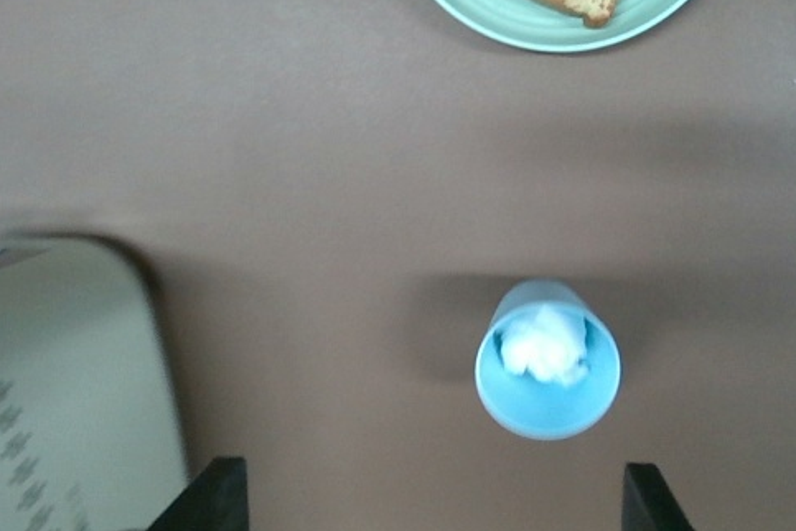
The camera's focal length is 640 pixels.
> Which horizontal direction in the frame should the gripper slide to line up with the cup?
right
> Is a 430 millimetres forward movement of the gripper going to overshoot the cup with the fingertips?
Yes
